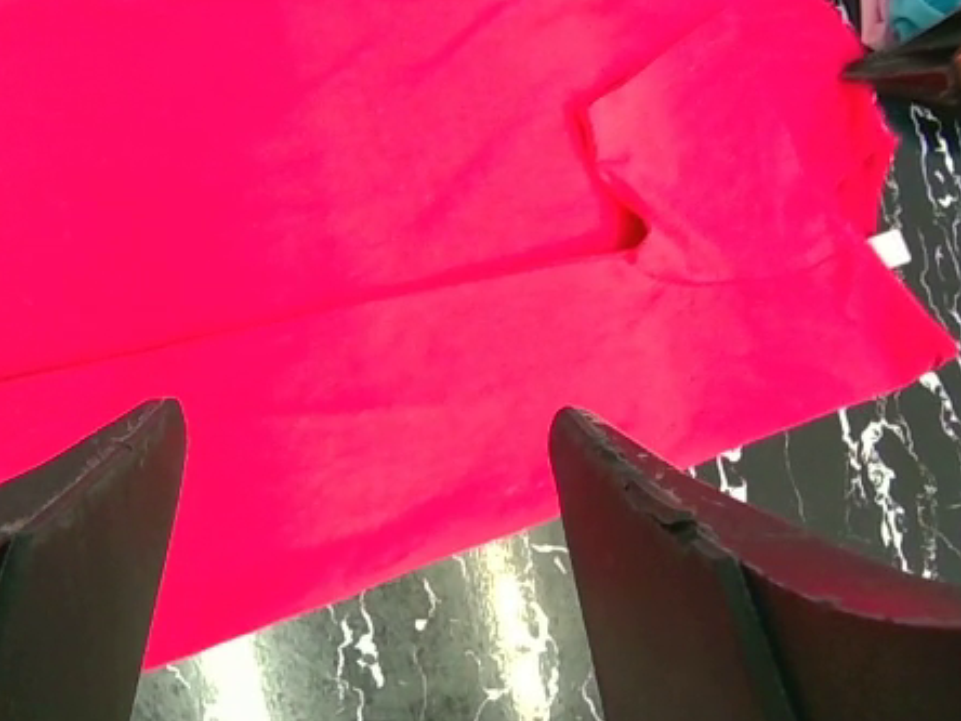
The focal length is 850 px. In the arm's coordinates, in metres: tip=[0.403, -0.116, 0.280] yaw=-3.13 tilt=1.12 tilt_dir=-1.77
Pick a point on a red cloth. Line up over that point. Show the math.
Red cloth: pixel (386, 219)
Where the gripper would land: (135, 464)
Offset right in the image ≈ 0.123 m
Offset up in the image ≈ 0.135 m
Image right, in the arm's axes = (cos(yaw), sin(yaw)) = (cos(-3.13), sin(-3.13)) = (-1.000, -0.012)
Image up, in the arm's axes = (-sin(yaw), cos(yaw)) = (0.012, -1.000)
Move = offset right × image right + offset up × image up = 0.123 × (-1.000, -0.012) + 0.135 × (0.012, -1.000) = (-0.121, -0.136) m
Target = tip + move = (0.403, -0.116) + (-0.121, -0.136) = (0.282, -0.252) m
Length of the move = √((-0.121)² + (-0.136)²) = 0.182 m
Lined up before the move (within 0.02 m)? 0.182 ≥ 0.02, so no
